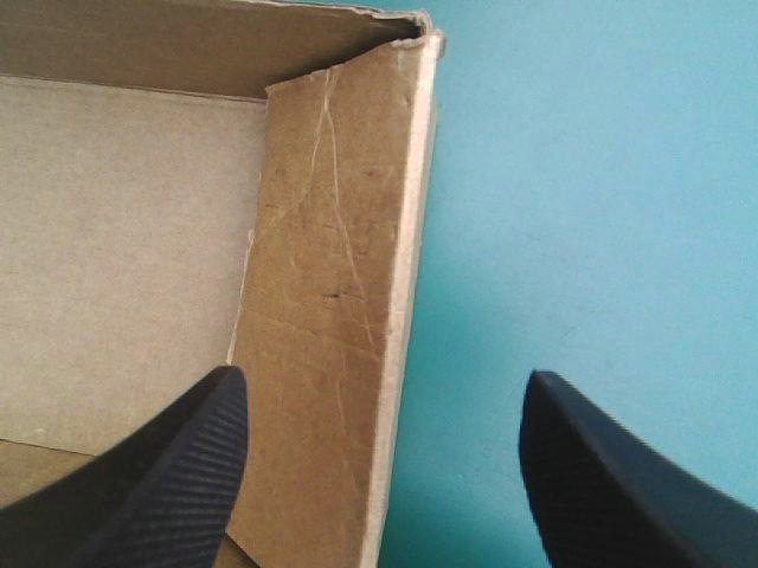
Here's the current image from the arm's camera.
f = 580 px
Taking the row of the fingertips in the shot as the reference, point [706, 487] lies below it.
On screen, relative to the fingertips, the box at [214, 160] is higher.
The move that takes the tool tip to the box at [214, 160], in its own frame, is 7.4 centimeters left, 2.1 centimeters up and 15.4 centimeters forward.
